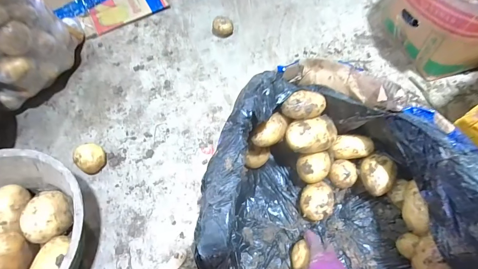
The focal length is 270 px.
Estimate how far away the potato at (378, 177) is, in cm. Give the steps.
Edge pixels: (376, 153), (376, 196)
True span ≈ 8.8 cm
Apparent span = 196 − 153 = 43 px
Distance from the camera = focal length × true span / apparent span = 270 × 8.8 / 43 = 55.3 cm
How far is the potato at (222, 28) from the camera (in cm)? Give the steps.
Edge pixels: (222, 15), (222, 38)
True span ≈ 7.0 cm
Apparent span = 38 − 15 = 23 px
Distance from the camera = focal length × true span / apparent span = 270 × 7.0 / 23 = 82.2 cm
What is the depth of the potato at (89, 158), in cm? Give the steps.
Edge pixels: (72, 158), (106, 158)
True span ≈ 8.3 cm
Apparent span = 106 − 72 = 34 px
Distance from the camera = focal length × true span / apparent span = 270 × 8.3 / 34 = 65.9 cm
